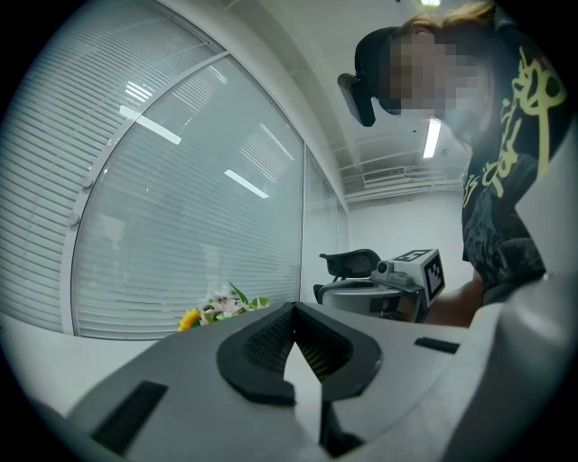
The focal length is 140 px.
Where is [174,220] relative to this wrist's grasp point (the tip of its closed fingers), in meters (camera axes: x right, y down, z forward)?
(-0.369, -0.091, 0.243)

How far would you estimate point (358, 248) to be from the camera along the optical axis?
9.235ft

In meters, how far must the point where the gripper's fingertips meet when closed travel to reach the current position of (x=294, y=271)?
0.823

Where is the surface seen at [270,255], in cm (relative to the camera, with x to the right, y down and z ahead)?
(-10.4, 12.6, 72.2)

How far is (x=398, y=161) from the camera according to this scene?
235.7 centimetres

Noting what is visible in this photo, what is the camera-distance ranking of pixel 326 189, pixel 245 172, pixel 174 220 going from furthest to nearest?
pixel 326 189 > pixel 245 172 > pixel 174 220

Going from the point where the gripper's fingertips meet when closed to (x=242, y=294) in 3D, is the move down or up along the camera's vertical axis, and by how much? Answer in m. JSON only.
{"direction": "down", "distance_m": 0.096}

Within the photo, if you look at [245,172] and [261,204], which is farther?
[261,204]

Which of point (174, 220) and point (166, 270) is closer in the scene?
point (166, 270)

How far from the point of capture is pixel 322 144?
194.3cm

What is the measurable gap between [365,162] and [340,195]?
98.8 centimetres

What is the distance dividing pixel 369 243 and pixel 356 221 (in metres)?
0.614

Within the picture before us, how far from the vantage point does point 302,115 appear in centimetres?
136.8

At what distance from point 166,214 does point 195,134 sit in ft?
1.106

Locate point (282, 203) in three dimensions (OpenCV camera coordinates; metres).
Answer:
(-0.048, -0.187, 0.863)

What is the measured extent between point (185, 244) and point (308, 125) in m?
1.890

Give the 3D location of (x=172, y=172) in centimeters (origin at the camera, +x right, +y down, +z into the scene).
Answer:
(-38.4, -19.7, 34.6)

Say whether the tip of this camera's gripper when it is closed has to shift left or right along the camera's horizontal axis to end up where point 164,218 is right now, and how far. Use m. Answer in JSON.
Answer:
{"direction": "left", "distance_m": 0.385}

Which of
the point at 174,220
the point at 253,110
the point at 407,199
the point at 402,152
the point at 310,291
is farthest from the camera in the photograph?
the point at 407,199

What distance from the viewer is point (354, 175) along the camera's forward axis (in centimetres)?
298.9

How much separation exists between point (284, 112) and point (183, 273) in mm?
1439

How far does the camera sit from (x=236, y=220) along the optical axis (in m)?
0.561

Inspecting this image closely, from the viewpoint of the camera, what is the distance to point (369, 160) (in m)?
2.450

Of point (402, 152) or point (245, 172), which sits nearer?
point (245, 172)

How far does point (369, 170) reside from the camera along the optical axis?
9.123ft

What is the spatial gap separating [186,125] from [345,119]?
2465mm

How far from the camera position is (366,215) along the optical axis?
9.733 feet
